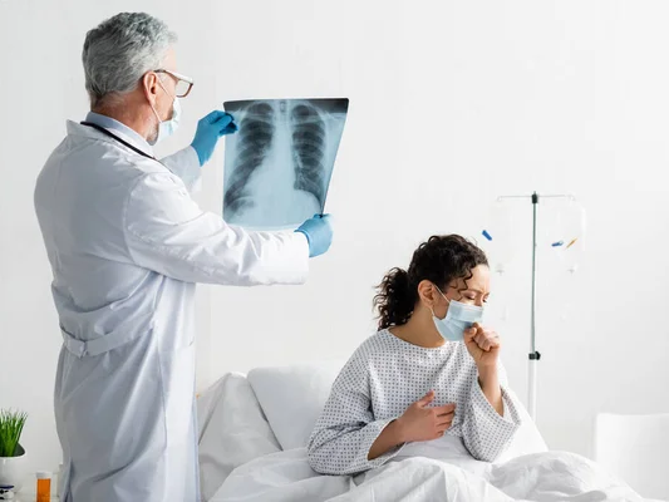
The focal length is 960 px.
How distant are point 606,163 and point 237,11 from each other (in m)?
1.27

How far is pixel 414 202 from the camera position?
301 cm

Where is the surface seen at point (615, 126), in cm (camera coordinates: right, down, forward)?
(92, -41, 311)

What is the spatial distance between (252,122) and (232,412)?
2.62 feet

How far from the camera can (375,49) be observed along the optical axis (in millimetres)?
2977

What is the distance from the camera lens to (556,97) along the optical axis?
10.1 feet

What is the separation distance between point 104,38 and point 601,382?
2.09 meters

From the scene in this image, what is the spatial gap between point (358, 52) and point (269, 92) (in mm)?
306

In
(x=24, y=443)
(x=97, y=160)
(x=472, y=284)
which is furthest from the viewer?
(x=24, y=443)

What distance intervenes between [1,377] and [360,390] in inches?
46.5

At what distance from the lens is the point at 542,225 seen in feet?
10.2

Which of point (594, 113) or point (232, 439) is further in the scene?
point (594, 113)

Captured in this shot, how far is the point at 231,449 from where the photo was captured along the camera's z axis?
2450mm

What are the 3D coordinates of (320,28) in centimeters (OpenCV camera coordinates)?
(-4, -68, 295)

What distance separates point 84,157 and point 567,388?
2.00 metres

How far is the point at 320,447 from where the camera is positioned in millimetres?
2081

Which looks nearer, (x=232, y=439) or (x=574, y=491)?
(x=574, y=491)

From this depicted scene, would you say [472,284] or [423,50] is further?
[423,50]

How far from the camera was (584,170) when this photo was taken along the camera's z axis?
310 centimetres

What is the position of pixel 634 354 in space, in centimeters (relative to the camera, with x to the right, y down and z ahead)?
(99, 34, 315)

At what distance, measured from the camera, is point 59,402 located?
5.67 feet

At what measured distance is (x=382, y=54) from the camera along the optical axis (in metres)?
2.98

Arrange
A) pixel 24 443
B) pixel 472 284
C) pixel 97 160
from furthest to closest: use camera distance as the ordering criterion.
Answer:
pixel 24 443
pixel 472 284
pixel 97 160
